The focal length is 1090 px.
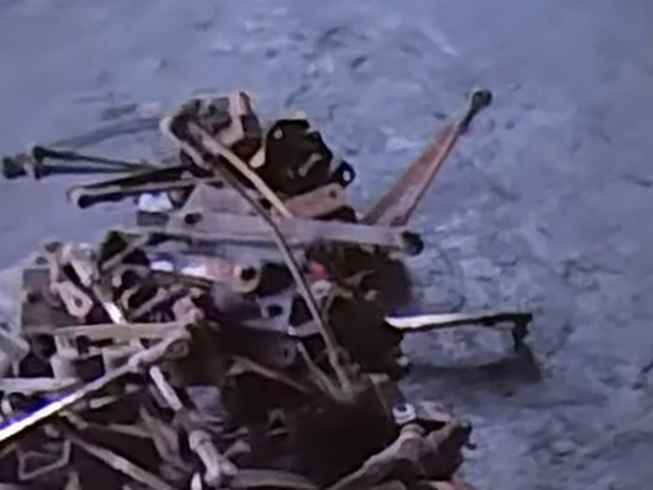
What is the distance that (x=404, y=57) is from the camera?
1414 mm

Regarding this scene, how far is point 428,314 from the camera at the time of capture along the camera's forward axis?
105.9 centimetres

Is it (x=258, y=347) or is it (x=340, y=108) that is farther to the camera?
(x=340, y=108)

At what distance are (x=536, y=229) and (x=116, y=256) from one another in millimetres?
451

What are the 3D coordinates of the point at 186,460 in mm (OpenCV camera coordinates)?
(-107, 167, 843)

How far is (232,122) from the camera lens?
1197 mm

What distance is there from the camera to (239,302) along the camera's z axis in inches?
35.99

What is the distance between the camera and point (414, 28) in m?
1.443

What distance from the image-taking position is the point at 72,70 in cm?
148.3

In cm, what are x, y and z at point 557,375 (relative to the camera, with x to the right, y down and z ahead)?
(22.1, 12.3, 100.7)

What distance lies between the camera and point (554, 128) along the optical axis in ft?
4.131

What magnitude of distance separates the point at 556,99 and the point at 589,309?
341 millimetres

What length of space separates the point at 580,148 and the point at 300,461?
1.724ft

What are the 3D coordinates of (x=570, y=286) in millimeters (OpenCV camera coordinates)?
(245, 42, 1070)

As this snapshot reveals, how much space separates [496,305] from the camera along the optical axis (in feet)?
3.526

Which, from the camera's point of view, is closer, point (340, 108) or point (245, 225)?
point (245, 225)

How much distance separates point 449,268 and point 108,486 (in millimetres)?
433

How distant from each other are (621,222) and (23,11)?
91.2cm

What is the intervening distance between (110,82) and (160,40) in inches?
3.78

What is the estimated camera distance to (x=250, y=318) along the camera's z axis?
2.978 ft
